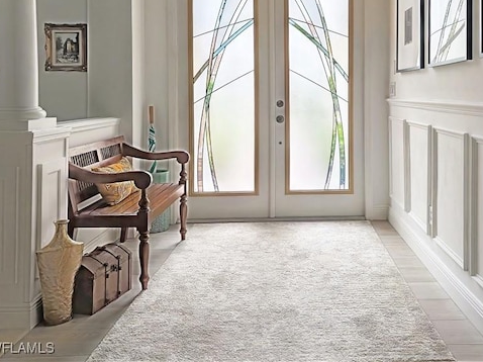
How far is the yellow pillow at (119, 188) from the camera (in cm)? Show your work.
Edge pixels: (103, 165), (117, 204)
Real size ≈ 25.5 cm
Apparent size = √((117 - 103)² + (204 - 165)²) = 41 px
Focal length ≈ 570 px
Depth = focal length × real size / apparent size = 570 × 25.5 / 41 = 354.5 cm
